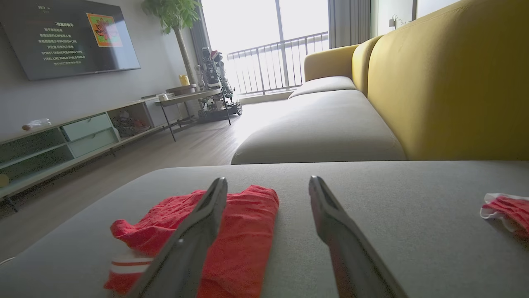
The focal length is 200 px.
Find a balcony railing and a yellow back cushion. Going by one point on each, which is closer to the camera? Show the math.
Balcony railing: pixel (265, 68), depth ≈ 361.6 cm
Yellow back cushion: pixel (449, 92), depth ≈ 43.1 cm
Comparison: 43.1 < 361.6
Answer: yellow back cushion
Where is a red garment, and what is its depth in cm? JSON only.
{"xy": [234, 268], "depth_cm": 21.3}
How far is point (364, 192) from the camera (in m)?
0.330
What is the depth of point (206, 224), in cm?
8.3
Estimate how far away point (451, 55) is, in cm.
41.0
